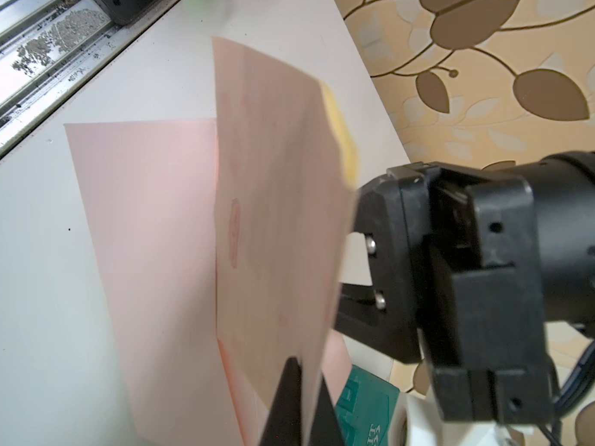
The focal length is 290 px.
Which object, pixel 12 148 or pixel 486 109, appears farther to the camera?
pixel 486 109

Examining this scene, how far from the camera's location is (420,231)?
0.361 feet

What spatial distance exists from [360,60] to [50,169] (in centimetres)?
52.6

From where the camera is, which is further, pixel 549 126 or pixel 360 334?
pixel 549 126

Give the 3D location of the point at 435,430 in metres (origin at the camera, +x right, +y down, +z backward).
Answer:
(0.064, 0.090, -0.139)

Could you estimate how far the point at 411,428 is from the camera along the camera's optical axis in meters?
0.139

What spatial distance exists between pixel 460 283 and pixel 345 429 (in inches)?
18.71

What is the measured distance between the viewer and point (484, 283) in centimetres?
8.3

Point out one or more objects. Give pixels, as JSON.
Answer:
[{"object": "envelope", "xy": [146, 232]}, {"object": "letter paper", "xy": [343, 144]}]

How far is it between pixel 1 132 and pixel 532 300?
1.066 feet

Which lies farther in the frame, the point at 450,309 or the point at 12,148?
the point at 12,148

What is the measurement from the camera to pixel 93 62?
25.1 centimetres

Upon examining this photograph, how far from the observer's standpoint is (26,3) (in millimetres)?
218

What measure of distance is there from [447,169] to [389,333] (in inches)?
2.59

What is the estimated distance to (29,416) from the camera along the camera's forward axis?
228mm

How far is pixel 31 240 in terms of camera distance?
0.741ft

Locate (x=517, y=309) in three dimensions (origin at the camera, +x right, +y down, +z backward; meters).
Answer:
(0.062, 0.023, -0.084)

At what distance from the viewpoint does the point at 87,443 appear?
25.4 centimetres
